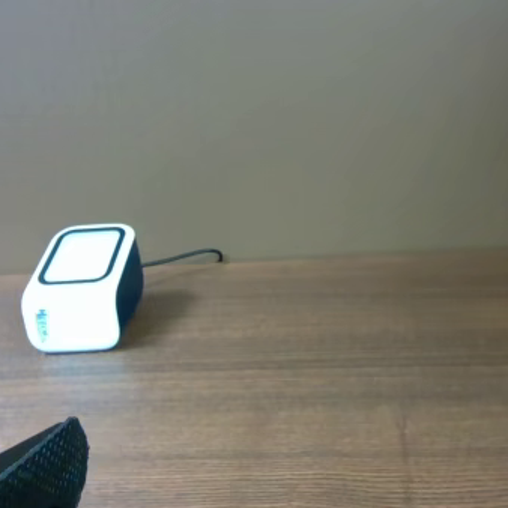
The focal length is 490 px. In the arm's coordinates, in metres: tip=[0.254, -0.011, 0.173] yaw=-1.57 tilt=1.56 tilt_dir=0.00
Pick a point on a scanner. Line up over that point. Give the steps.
Scanner: at (83, 287)
Where the gripper would land: below the image
Offset right in the image ≈ -0.231 m
Offset up in the image ≈ 0.328 m
Image right, in the arm's axes = (cos(yaw), sin(yaw)) = (cos(-1.57), sin(-1.57)) = (0.001, -1.000)
Image up, in the arm's axes = (-sin(yaw), cos(yaw)) = (1.000, 0.001)
Move = offset right * image right + offset up * image up = -0.231 * (0.001, -1.000) + 0.328 * (1.000, 0.001) = (0.328, 0.231) m
Target = tip + move = (0.254, -0.011) + (0.328, 0.231) = (0.582, 0.220) m
Length of the move = sqrt(0.328^2 + 0.231^2) = 0.401 m
Lined up before moving (within 0.02 m)? 0.401 >= 0.02, so no
